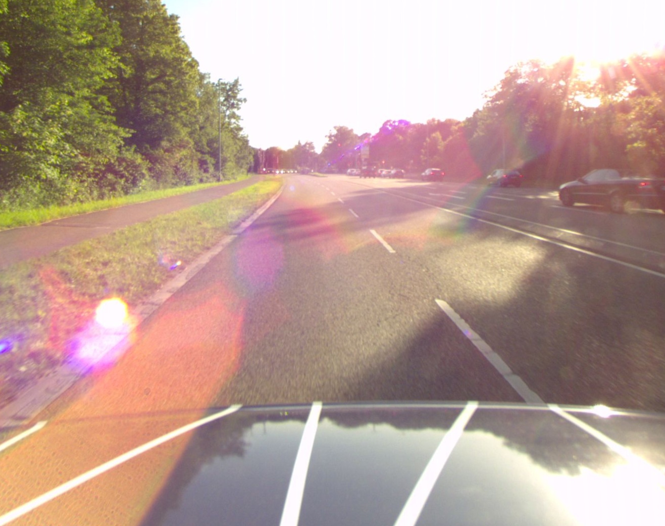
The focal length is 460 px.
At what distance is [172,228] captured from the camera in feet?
43.1

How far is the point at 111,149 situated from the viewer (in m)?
21.7

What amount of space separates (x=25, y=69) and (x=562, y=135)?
43773 millimetres

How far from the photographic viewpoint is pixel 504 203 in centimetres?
1817

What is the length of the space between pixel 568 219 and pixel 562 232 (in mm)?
2779

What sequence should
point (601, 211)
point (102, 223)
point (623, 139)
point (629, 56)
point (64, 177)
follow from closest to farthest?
1. point (102, 223)
2. point (601, 211)
3. point (64, 177)
4. point (629, 56)
5. point (623, 139)

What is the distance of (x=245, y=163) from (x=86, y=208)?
191ft

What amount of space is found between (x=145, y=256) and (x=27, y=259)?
225 centimetres

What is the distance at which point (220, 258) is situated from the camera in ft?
29.3

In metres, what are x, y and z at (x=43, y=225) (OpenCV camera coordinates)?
(-8.25, -1.10, 12.83)

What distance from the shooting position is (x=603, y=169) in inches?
1524

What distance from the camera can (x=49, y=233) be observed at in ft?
38.8

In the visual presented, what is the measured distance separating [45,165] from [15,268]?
24.7 ft

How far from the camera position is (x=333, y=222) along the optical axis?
13.7 m

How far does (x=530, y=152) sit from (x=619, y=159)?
13537 millimetres

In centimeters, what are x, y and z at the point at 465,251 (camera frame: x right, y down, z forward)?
(245, -25, 878)

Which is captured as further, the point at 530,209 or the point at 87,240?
the point at 530,209

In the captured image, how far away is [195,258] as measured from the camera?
8.57m

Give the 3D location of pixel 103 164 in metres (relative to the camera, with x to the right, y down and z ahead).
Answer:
(-10.15, -4.32, 19.52)

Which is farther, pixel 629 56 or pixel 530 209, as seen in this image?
pixel 629 56

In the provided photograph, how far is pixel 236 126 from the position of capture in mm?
71356

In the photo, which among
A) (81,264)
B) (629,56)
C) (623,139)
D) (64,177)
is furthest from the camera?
(623,139)

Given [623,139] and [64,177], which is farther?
[623,139]
